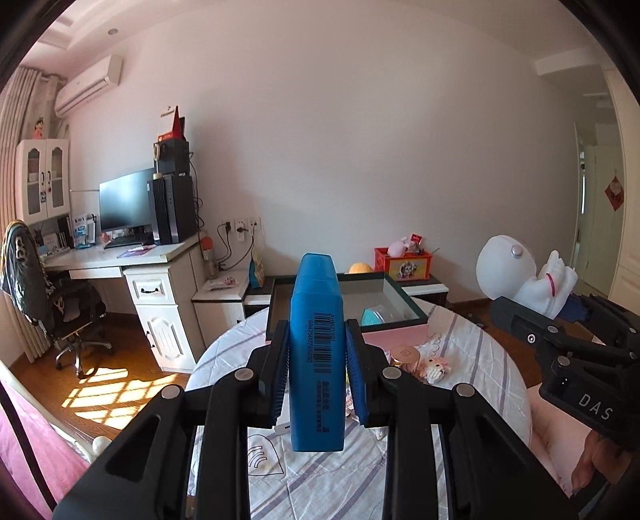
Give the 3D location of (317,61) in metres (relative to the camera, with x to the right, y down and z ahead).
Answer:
(0.014, -1.309, 1.193)

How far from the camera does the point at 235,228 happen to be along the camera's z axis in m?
1.474

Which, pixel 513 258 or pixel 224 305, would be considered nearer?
pixel 513 258

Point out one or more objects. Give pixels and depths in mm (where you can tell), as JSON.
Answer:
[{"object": "cylinder", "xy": [404, 354], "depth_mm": 315}, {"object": "striped bed", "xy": [472, 360], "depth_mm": 332}, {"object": "pink box", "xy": [400, 316]}, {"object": "desk", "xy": [120, 256], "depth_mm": 1000}, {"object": "brick toy", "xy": [434, 369], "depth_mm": 306}, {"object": "blue highlighter", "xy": [318, 360], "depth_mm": 94}]

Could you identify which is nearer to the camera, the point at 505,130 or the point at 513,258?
the point at 513,258

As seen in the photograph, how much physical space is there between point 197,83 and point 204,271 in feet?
4.167

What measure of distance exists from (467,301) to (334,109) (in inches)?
70.43

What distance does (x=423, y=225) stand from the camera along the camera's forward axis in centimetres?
155.5

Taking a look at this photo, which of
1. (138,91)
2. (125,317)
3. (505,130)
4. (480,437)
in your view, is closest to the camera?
(480,437)

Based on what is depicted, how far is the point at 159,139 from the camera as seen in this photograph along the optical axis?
3.439ft

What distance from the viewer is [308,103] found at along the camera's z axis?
128.5 cm

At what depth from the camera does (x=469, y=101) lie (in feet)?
4.242

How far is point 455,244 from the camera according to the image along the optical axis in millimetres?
1613

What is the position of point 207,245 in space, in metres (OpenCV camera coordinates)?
(-0.647, -0.111, 1.386)

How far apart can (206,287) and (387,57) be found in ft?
6.244

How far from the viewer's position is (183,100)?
1200 mm

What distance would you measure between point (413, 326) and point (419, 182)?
53.87 inches

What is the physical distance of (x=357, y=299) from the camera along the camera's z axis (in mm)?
579
